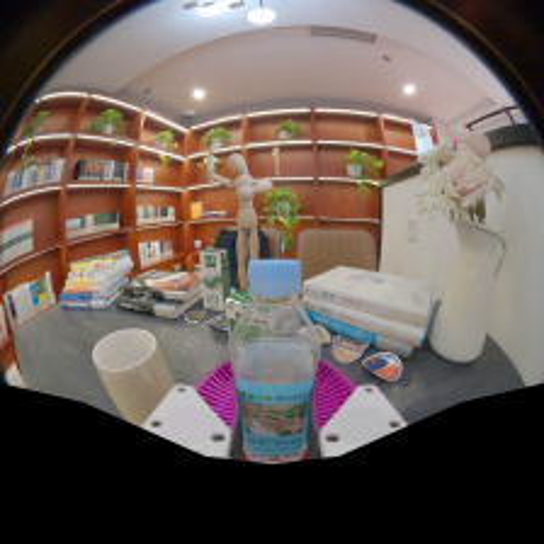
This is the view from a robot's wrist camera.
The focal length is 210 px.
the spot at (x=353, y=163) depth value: 1.9 metres
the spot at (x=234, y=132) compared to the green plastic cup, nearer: not in view
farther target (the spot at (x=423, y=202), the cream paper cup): the spot at (x=423, y=202)
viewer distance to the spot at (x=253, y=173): 2.3 metres
